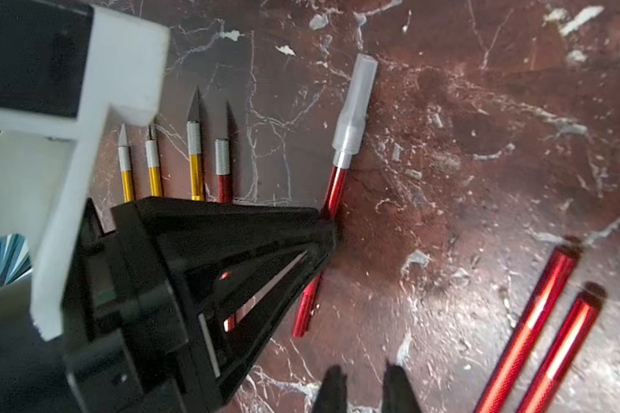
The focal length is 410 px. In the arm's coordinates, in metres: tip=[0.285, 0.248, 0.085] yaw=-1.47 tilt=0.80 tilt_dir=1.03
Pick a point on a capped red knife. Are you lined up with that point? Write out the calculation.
Capped red knife: at (337, 178)
Going straight down, the gripper lands at: (491, 296)
Offset right in the image ≈ -0.074 m
Offset up in the image ≈ 0.037 m
Image right, in the arm's axes = (cos(yaw), sin(yaw)) = (cos(-1.47), sin(-1.47)) = (0.101, -0.995)
Image up, in the arm's axes = (-sin(yaw), cos(yaw)) = (0.995, 0.101)
Move = offset right * image right + offset up * image up = -0.074 * (0.101, -0.995) + 0.037 * (0.995, 0.101) = (0.029, 0.077) m
Target = tip + move = (0.285, 0.248) + (0.029, 0.077) = (0.314, 0.325) m
Length of the move = sqrt(0.029^2 + 0.077^2) = 0.082 m
Lined up (within 0.02 m)? 0.082 >= 0.02, so no
